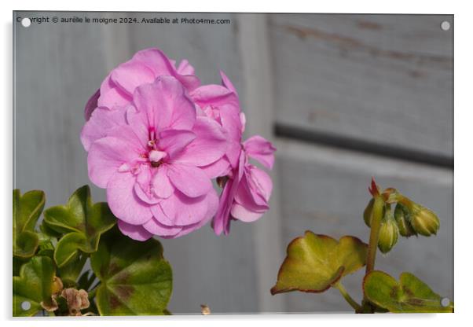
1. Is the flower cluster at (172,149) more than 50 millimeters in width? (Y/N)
Y
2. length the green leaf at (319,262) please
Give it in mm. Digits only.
36
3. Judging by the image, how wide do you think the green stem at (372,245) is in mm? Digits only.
3
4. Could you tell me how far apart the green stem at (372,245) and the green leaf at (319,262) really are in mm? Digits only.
26
